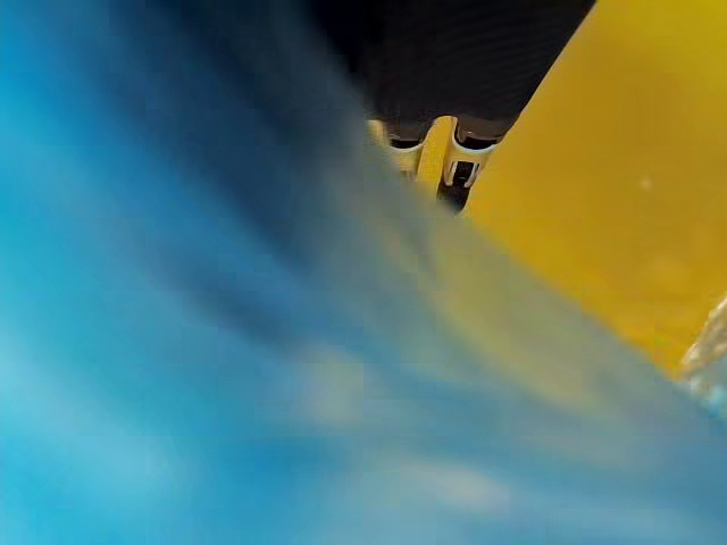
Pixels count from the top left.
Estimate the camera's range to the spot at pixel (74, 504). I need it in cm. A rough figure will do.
Around 5 centimetres.
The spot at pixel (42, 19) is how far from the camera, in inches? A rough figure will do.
Somewhere near 2 inches.
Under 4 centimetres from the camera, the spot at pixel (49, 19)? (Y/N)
N
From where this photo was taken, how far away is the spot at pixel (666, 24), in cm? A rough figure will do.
Roughly 16 centimetres.
